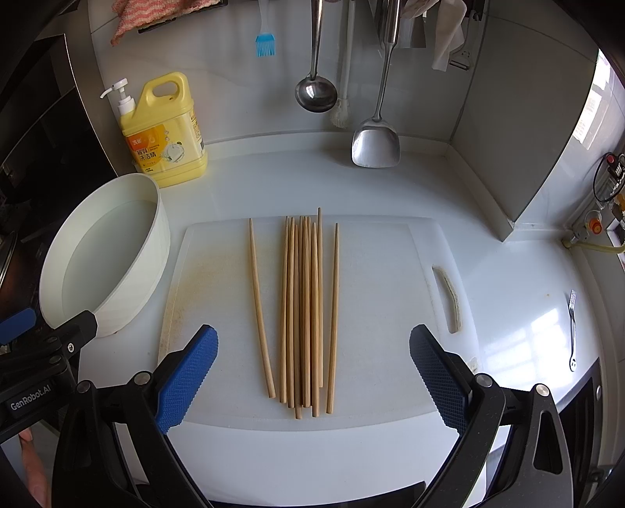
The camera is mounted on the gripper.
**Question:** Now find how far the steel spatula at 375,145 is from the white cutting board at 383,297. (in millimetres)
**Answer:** 280

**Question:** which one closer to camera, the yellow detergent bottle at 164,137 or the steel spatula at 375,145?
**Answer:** yellow detergent bottle

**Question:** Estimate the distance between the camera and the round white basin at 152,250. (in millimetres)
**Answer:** 250

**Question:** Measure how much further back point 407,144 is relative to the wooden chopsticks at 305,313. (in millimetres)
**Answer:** 205

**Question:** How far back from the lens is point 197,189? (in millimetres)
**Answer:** 392

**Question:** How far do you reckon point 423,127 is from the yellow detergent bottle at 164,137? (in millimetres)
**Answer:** 521

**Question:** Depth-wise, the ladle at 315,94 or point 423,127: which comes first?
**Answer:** ladle at 315,94

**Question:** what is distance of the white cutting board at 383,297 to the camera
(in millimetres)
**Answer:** 276

